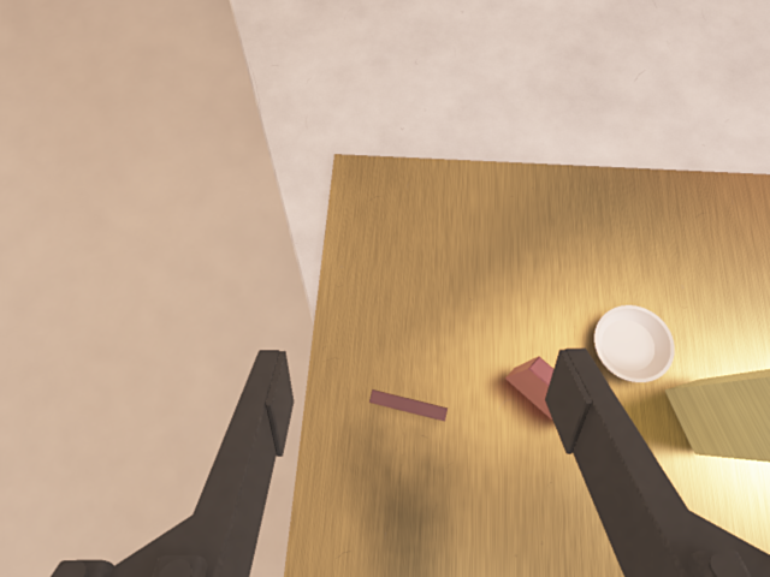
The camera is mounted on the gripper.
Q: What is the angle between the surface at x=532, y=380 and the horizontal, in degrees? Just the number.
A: 89
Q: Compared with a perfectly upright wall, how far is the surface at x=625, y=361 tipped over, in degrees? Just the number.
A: 90
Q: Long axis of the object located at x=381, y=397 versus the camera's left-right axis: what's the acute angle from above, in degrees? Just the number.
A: 14
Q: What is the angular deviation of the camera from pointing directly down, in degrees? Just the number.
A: 17
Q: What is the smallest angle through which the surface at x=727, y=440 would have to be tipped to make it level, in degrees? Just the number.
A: 90
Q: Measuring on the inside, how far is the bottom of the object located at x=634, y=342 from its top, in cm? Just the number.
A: 0.9
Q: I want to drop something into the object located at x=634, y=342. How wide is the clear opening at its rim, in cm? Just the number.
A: 4.9
